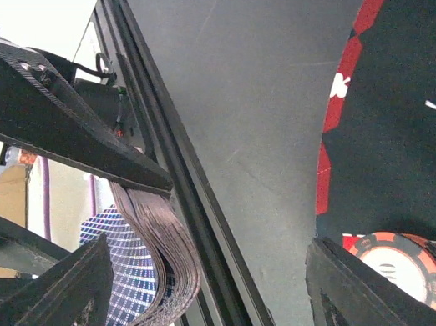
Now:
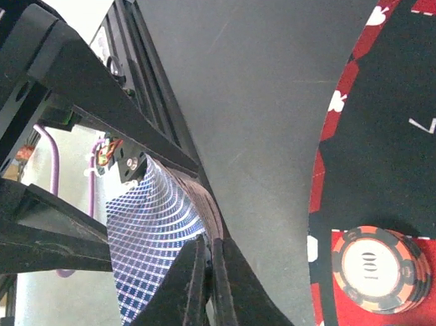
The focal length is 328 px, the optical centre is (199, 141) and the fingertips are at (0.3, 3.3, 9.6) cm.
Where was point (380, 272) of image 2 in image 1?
[403, 287]
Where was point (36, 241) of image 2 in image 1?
out of view
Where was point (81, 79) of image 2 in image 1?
out of view
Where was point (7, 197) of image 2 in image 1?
out of view
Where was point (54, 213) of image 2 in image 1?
[14, 246]
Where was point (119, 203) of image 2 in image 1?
[95, 223]
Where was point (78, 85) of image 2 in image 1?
out of view
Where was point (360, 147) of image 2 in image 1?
[369, 138]
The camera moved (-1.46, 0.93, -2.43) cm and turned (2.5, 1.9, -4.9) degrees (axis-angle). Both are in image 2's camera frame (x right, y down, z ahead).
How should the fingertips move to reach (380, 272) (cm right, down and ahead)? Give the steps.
Match in image 1: (403, 287)
Lens distortion: small
Corrected for the turn = (403, 287) rotated by (-2.5, -1.9, 4.9) degrees = (379, 318)
Parallax in y = 318 − 272 = 46 px
Pixels from centre = 318 − 141 = 177 px
Depth = (focal length × move down − pixels from centre × move ahead) / parallax = (328 × 0.93 − 177 × (-2.43)) / 46 = (305.04 − (-430.11)) / 46 = 735.15 / 46 = 16.0 cm
Right of the camera = (x − centre x) × depth / focal length = (380 − 199) × 16.0 / 328 = 8.8 cm
Down from the camera = (y − centre y) × depth / focal length = (272 − 141) × 16.0 / 328 = 6.4 cm
From the fingertips = (right, down, depth) − fingertips = (8.8, 6.4, 16.0) − (0.3, 3.3, 9.6) = (8.5, 3.1, 6.4) cm
Between the fingers? no
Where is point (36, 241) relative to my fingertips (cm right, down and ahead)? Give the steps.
Match in image 1: out of view, so can't triangulate
Depth ≈ 12.0 cm
Right of the camera = (x − centre x) × depth / focal length = (36 − 199) × 12.0 / 328 = -6.0 cm
Down from the camera = (y − centre y) × depth / focal length = (241 − 141) × 12.0 / 328 = 3.7 cm
From the fingertips = (right, down, depth) − fingertips = (-6.0, 3.7, 12.0) − (0.3, 3.3, 9.6) = (-6.3, 0.4, 2.4) cm
Between the fingers? no
